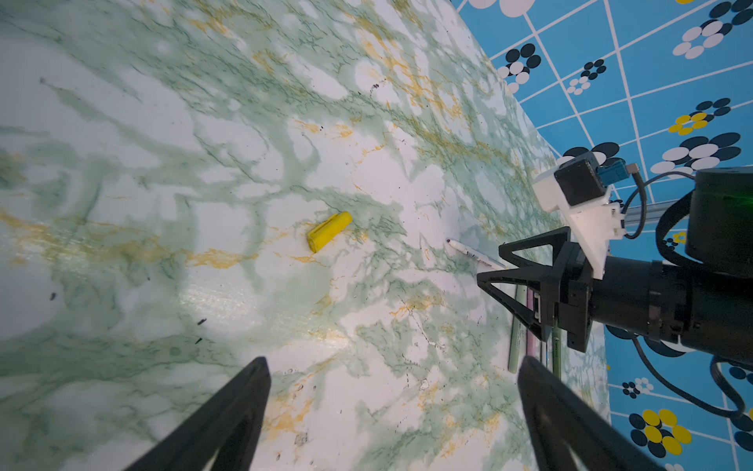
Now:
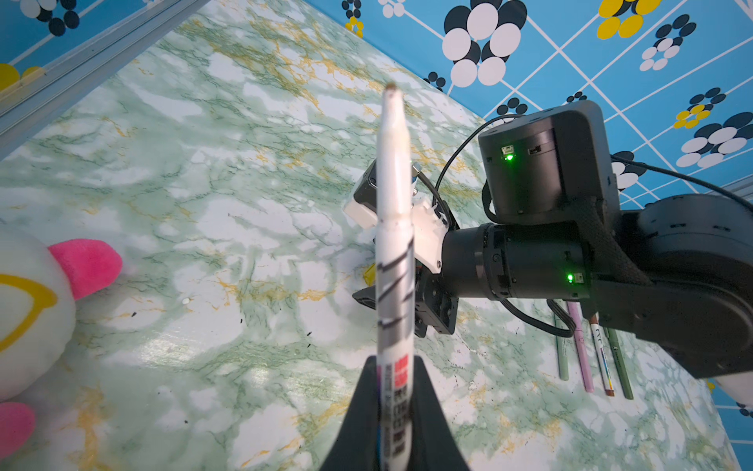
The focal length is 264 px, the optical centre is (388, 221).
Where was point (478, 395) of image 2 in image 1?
[428, 396]
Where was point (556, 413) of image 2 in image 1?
[498, 407]
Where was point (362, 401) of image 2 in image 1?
on the gripper
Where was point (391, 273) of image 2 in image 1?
moved
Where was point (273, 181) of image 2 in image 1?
[167, 46]
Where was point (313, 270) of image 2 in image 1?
[227, 218]
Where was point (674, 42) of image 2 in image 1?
[721, 29]
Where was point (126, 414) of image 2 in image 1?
out of view
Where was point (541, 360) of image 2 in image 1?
[495, 352]
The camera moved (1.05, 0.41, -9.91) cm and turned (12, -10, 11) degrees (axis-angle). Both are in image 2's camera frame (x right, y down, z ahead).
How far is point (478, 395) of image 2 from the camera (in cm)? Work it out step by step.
Same point in image 1: (428, 396)
Lens distortion: small, but non-square pixels can throw off triangulation
Depth by eye ≈ 30.5 cm
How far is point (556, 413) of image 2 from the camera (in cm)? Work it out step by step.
Same point in image 1: (498, 407)
Lens distortion: small, but non-square pixels can throw off triangulation
Depth by eye ≈ 34.4 cm
